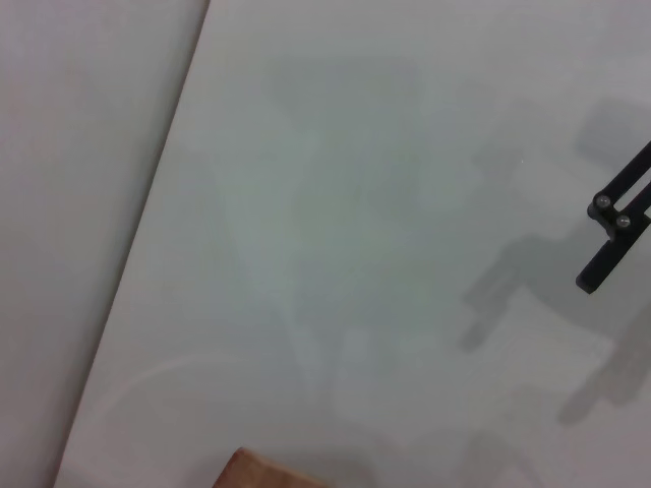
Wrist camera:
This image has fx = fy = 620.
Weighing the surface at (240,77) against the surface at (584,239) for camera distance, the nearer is the surface at (584,239).
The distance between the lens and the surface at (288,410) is 13.9 in.
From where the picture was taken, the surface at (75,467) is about 14.3 in away.
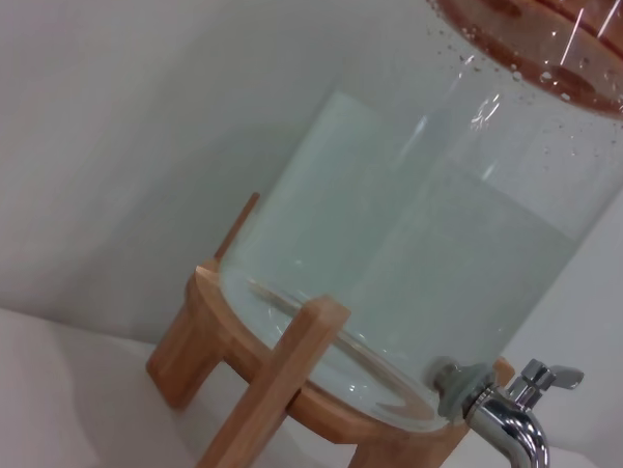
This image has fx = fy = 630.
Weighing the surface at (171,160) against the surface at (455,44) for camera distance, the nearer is the surface at (455,44).
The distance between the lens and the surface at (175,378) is 15.3 in.
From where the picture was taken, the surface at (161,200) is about 15.6 in away.
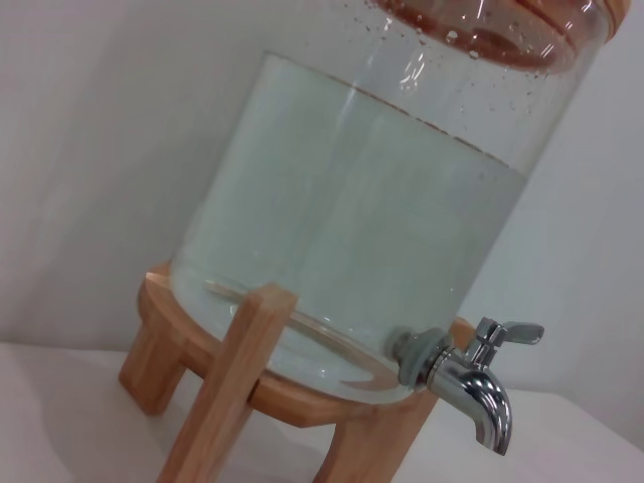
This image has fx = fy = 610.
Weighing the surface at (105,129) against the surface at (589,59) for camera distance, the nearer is the surface at (589,59).
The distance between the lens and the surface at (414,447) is 19.8 in.
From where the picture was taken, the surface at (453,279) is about 11.3 in away.
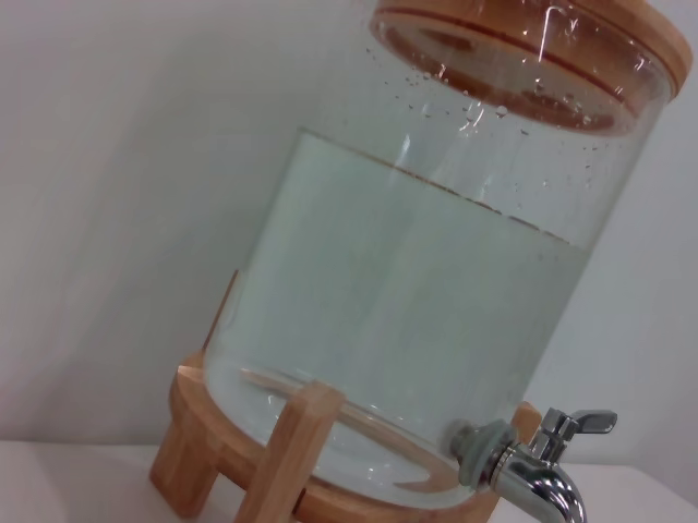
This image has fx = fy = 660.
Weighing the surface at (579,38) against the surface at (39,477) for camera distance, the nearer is the surface at (579,38).
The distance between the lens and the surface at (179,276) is 15.6 in.
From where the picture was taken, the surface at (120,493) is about 14.6 in away.
